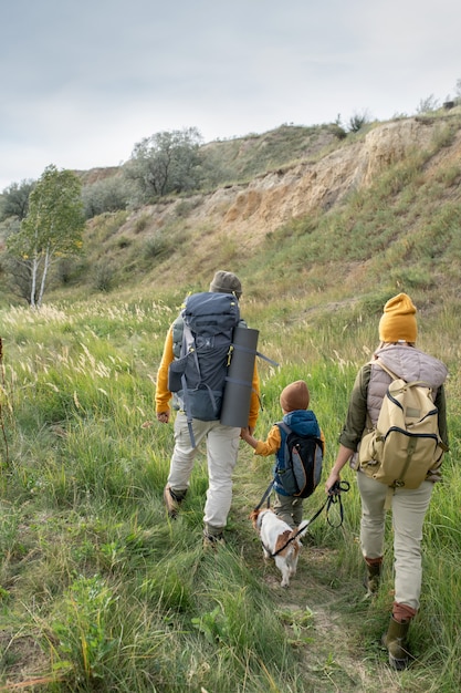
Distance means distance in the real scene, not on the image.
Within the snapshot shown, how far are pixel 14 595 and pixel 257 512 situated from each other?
5.15 feet

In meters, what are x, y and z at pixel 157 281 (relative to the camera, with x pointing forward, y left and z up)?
(22.52, 3.47, 3.08)

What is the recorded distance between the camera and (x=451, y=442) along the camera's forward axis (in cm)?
434

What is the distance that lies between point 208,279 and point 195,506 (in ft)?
56.0

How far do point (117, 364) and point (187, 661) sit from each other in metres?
4.99

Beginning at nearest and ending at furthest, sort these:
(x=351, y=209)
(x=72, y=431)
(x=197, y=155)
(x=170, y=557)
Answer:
1. (x=170, y=557)
2. (x=72, y=431)
3. (x=351, y=209)
4. (x=197, y=155)

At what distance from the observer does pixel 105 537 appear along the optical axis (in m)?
3.02

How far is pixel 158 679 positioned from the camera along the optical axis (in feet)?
6.64

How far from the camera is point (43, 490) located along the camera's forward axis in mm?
3627

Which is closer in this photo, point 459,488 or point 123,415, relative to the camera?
point 459,488

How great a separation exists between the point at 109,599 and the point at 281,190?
21.4 metres

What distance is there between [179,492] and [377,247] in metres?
12.2

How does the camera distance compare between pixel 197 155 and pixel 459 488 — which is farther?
pixel 197 155

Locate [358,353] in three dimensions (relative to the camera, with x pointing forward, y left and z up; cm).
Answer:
(697, -189, -11)

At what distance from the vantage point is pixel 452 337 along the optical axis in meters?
7.29

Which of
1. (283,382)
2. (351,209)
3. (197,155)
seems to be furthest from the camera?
(197,155)

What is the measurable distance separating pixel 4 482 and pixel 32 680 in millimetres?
2014

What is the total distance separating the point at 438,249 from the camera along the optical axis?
11914 millimetres

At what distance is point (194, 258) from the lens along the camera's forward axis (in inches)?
885

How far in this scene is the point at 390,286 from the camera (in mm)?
11102

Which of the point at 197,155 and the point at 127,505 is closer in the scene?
the point at 127,505

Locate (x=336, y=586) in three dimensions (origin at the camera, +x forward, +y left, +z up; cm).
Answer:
(305, -69, -154)

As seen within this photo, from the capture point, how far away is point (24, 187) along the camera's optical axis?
139 feet
